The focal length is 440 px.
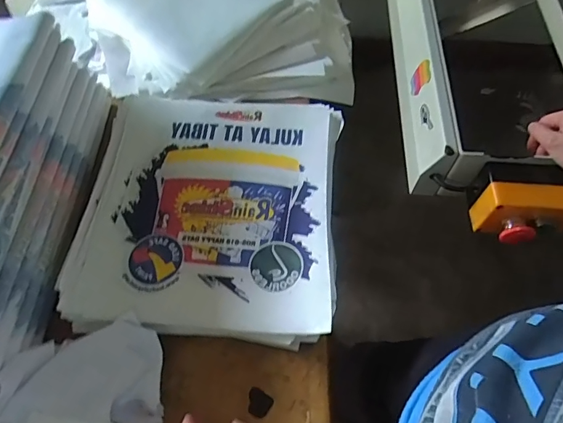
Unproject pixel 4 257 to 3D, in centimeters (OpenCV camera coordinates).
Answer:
(-33.6, 5.6, 53.4)

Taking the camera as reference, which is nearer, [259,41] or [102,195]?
[102,195]

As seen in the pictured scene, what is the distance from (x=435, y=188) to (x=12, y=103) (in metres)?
0.570

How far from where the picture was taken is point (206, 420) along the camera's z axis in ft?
1.799

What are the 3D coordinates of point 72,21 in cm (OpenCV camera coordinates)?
(-47.4, -42.9, 99.8)

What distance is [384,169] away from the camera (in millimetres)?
1414

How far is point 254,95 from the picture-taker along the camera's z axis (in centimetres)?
80.7

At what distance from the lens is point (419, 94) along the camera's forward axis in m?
0.636

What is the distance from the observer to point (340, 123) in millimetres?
734

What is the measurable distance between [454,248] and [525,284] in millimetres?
234

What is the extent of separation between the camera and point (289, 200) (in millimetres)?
661

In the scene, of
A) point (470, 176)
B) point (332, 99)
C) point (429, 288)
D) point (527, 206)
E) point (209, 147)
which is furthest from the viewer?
point (429, 288)

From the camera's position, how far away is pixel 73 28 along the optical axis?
38.90 inches

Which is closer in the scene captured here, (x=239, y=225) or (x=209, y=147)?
(x=239, y=225)

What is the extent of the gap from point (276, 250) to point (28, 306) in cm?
33.0

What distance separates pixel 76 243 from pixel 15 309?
0.367 ft

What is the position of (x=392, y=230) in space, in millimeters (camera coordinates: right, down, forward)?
(348, 61, 1386)

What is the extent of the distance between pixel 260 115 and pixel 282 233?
0.229 meters

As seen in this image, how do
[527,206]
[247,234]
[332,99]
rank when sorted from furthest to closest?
1. [332,99]
2. [247,234]
3. [527,206]

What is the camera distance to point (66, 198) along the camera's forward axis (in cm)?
66.0

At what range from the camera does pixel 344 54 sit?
86.8 cm

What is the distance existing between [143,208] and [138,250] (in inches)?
2.62

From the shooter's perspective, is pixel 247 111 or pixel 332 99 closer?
pixel 247 111
